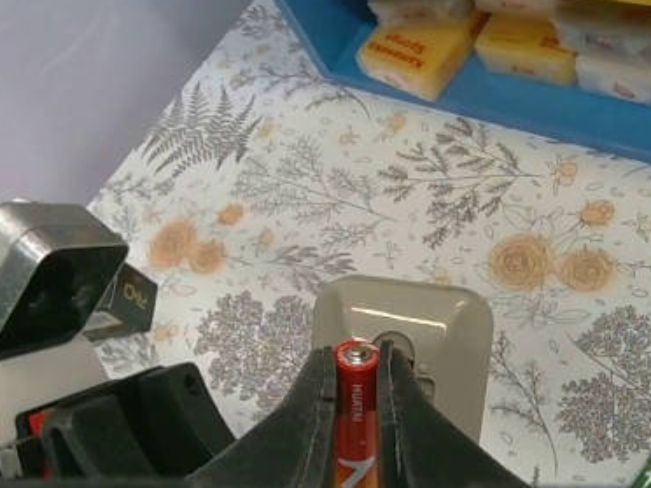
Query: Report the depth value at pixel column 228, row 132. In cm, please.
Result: 59.7 cm
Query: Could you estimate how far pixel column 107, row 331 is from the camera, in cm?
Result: 52.4 cm
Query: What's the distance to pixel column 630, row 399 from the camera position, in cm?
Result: 35.4 cm
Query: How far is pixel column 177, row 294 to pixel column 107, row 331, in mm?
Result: 58 mm
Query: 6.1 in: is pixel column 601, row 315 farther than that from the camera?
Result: Yes
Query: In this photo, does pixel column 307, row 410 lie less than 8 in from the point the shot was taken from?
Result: Yes
